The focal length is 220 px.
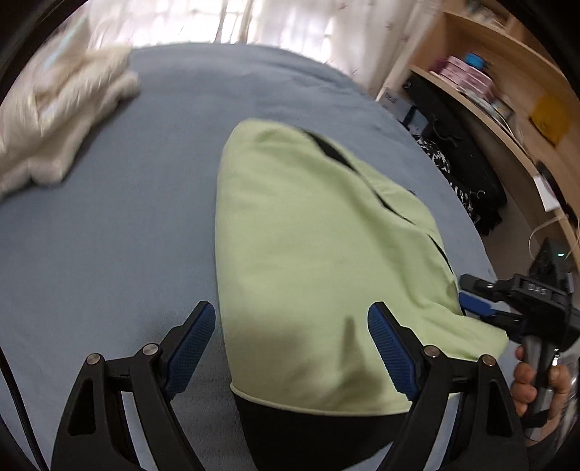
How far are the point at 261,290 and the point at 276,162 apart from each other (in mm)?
127

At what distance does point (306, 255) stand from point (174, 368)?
0.418ft

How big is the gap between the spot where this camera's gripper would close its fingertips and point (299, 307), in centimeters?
2.2

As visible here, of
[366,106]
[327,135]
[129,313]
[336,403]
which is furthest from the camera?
[366,106]

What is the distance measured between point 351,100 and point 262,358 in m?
0.713

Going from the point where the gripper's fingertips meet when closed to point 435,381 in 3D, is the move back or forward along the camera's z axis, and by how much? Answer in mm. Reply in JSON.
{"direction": "back", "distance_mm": 76}

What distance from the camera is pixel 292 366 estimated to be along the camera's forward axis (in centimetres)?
12.5

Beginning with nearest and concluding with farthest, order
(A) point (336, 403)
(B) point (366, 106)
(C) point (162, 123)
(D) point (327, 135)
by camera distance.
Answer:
(A) point (336, 403), (C) point (162, 123), (D) point (327, 135), (B) point (366, 106)

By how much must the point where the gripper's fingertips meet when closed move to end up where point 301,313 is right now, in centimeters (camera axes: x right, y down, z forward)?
(0.9, 1.2, 1.7)

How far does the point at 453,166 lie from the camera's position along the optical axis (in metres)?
0.696

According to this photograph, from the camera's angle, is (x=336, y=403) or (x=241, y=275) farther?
(x=241, y=275)

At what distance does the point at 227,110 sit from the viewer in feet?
1.089

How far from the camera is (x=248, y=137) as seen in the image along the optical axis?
8.50 inches

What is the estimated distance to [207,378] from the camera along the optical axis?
0.134 meters

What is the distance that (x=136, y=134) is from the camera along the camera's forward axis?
0.243 metres

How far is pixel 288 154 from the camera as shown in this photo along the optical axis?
0.700 feet

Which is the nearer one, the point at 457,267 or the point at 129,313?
the point at 129,313

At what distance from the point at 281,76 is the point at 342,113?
0.738ft

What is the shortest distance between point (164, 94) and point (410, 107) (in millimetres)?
1073

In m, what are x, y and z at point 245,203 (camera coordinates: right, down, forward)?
(-0.037, -0.035, 0.182)

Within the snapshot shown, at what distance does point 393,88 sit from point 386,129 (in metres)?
0.721

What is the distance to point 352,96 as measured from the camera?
58.9 centimetres

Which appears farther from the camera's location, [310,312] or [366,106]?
[366,106]

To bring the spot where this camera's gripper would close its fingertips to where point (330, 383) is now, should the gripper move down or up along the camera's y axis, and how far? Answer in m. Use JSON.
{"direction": "down", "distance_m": 0.052}

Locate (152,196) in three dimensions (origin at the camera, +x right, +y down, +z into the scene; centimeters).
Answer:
(-14.9, -5.3, 20.5)

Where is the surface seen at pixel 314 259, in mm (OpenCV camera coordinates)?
(20, 11, 174)

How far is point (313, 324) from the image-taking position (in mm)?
145
